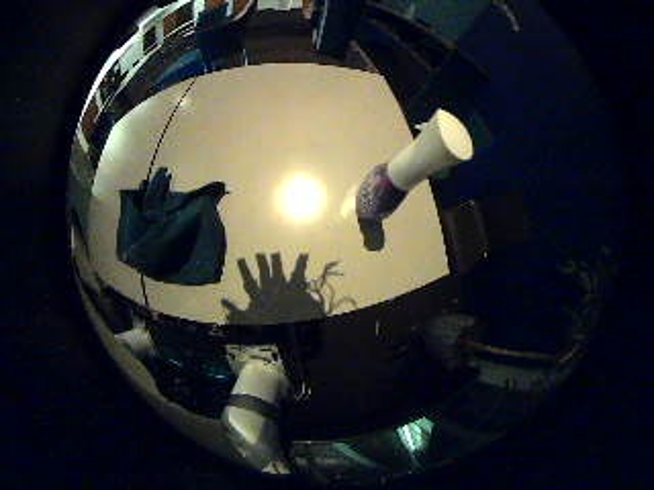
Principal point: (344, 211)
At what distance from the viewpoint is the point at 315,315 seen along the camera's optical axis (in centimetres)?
25.3

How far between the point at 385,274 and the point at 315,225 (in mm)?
184

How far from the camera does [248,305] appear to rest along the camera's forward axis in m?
0.225

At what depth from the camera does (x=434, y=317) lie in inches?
44.43

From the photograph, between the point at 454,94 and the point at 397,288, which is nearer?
the point at 397,288

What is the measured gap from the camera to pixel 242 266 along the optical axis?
0.244 meters

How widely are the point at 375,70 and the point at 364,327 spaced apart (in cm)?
232.0

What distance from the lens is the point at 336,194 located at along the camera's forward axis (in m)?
0.335

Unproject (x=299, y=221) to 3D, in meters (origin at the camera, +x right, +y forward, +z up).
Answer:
(-0.095, 0.299, -0.032)

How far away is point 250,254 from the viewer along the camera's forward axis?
0.839 ft

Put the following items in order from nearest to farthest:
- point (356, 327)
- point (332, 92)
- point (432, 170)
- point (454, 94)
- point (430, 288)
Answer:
1. point (432, 170)
2. point (332, 92)
3. point (454, 94)
4. point (356, 327)
5. point (430, 288)

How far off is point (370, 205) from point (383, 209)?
2.7cm

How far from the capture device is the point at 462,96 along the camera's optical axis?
2.429ft

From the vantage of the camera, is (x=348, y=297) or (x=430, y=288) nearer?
(x=348, y=297)

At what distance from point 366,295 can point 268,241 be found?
226mm

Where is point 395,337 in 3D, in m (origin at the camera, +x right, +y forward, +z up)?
(0.436, 1.051, -1.185)

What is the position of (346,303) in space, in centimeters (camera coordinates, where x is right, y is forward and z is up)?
(0.0, 27.5, -19.6)

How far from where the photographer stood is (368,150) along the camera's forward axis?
0.395m

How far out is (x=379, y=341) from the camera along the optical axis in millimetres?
1009

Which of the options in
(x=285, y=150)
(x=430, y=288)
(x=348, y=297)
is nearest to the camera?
(x=348, y=297)

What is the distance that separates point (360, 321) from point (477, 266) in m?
1.328

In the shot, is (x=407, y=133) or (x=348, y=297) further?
(x=407, y=133)

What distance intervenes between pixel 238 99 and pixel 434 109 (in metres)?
1.246
